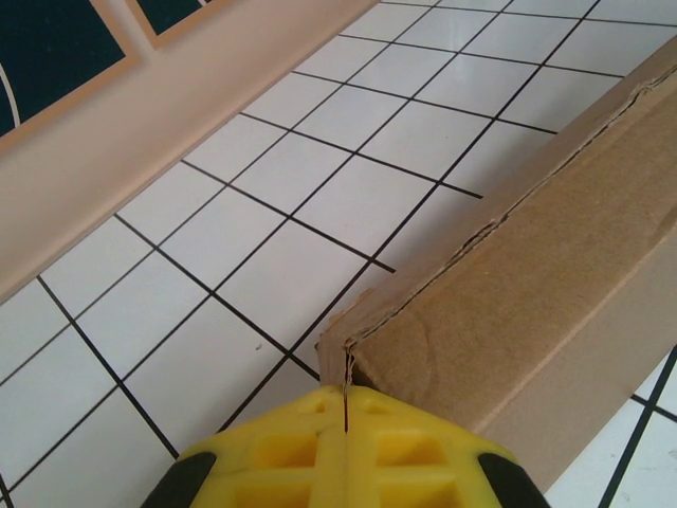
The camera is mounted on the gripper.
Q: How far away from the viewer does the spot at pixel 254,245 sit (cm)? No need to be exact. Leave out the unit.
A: 39
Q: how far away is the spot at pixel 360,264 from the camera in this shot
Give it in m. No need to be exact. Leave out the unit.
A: 0.34
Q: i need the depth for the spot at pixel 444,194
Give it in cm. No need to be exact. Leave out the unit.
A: 36
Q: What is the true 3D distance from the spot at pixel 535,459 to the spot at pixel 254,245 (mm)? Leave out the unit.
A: 288
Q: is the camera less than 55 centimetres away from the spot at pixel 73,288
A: Yes.
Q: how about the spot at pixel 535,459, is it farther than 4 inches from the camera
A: Yes.
